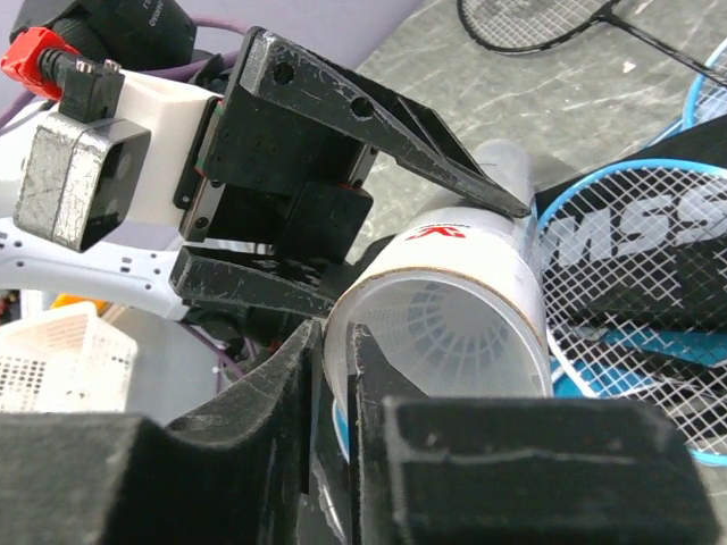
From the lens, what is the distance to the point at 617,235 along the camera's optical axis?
40.8 cm

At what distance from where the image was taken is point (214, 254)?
8.23 inches

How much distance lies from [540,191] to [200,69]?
1.194 ft

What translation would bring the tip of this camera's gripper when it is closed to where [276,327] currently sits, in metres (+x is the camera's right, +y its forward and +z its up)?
(-0.097, 0.445, -0.048)

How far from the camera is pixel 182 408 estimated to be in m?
0.683

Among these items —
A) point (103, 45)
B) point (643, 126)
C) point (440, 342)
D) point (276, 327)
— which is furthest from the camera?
point (276, 327)

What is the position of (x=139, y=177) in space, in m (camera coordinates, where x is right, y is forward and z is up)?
(-0.089, 0.192, 0.037)

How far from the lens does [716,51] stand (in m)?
0.425

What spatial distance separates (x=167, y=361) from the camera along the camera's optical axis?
737 mm

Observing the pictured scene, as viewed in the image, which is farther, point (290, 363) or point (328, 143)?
point (328, 143)

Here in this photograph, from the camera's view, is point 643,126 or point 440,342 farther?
point 643,126

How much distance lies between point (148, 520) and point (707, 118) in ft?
1.665

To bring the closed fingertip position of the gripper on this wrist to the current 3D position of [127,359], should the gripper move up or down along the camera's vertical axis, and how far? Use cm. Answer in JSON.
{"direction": "down", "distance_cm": 11.9}

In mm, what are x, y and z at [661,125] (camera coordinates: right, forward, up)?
(273, 452, 135)

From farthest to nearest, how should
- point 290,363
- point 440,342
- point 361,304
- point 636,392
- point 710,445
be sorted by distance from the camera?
point 636,392
point 710,445
point 440,342
point 361,304
point 290,363

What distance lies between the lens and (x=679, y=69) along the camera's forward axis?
46.0 centimetres

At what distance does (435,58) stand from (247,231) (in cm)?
50.9

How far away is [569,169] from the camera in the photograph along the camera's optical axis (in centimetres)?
48.8

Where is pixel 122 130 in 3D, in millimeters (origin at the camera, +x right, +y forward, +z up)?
(-82, 165, 49)

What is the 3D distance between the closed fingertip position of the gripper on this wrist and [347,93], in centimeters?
9.3

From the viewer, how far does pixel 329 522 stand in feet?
1.613

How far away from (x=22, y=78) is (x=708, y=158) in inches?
17.95

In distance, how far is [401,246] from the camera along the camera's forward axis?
165 millimetres

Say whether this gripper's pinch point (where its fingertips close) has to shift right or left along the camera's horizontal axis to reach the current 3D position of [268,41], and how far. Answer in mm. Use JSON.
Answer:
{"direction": "left", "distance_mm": 25}

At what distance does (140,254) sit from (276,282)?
12.95 inches

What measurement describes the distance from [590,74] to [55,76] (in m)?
0.509

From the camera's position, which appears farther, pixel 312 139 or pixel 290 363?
pixel 312 139
